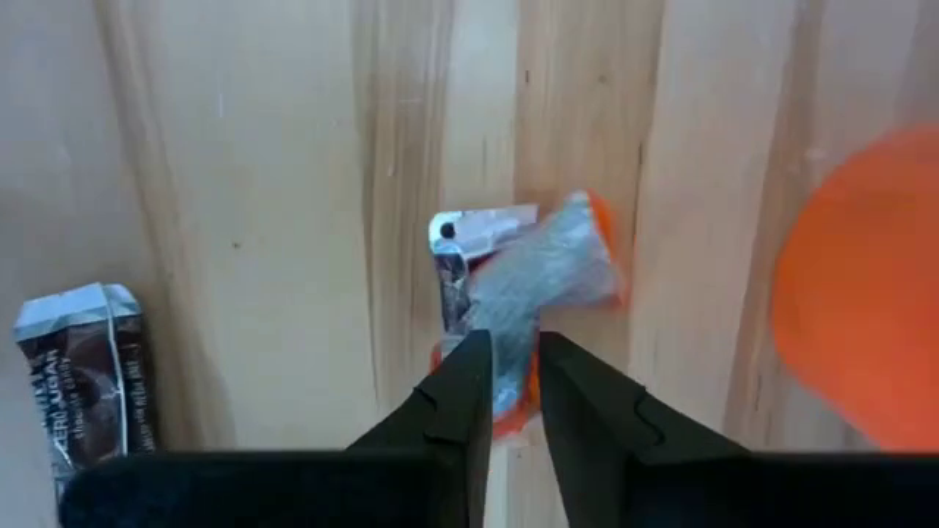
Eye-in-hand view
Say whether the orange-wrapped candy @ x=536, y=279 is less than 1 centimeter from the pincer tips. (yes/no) No.
